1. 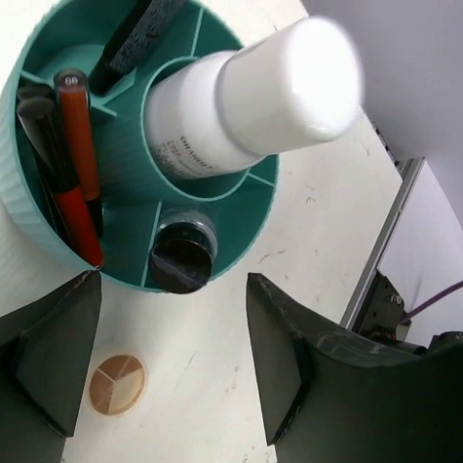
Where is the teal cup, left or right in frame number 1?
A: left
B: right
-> A
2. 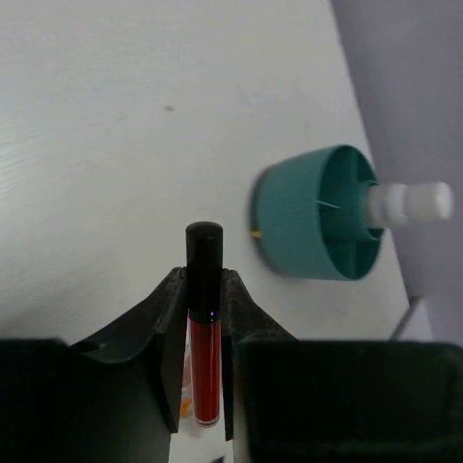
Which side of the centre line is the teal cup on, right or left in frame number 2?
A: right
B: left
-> A
